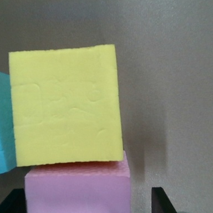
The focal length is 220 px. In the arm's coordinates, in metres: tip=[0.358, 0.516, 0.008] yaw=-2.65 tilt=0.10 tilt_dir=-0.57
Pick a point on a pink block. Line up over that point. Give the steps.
Pink block: at (77, 206)
Going straight down, the gripper lands at: (88, 190)
Offset right in the image ≈ -0.001 m
Offset up in the image ≈ 0.011 m (measured in the arm's xy plane; from this camera angle, the point appears below the landing spot)
Image right, in the arm's axes = (cos(yaw), sin(yaw)) = (cos(-2.65), sin(-2.65)) = (-0.882, -0.472)
Image up, in the arm's axes = (-sin(yaw), cos(yaw)) = (0.472, -0.882)
Move = offset right × image right + offset up × image up = -0.001 × (-0.882, -0.472) + 0.011 × (0.472, -0.882) = (0.006, -0.009) m
New position = tip + move = (0.358, 0.516) + (0.006, -0.009) = (0.364, 0.507) m
Length of the move = √(0.006² + (-0.009)²) = 0.011 m
Lined up already (within 0.02 m)? 0.011 < 0.02, so yes
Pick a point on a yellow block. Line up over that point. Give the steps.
Yellow block: at (66, 106)
Going straight down, the gripper lands at: (88, 190)
Offset right in the image ≈ -0.007 m
Offset up in the image ≈ 0.064 m
Image right, in the arm's axes = (cos(yaw), sin(yaw)) = (cos(-2.65), sin(-2.65)) = (-0.882, -0.472)
Image up, in the arm's axes = (-sin(yaw), cos(yaw)) = (0.472, -0.882)
Move = offset right × image right + offset up × image up = -0.007 × (-0.882, -0.472) + 0.064 × (0.472, -0.882) = (0.036, -0.053) m
New position = tip + move = (0.358, 0.516) + (0.036, -0.053) = (0.394, 0.463) m
Length of the move = √(0.036² + (-0.053)²) = 0.064 m
Lined up already (within 0.02 m)? 0.064 ≥ 0.02, so no
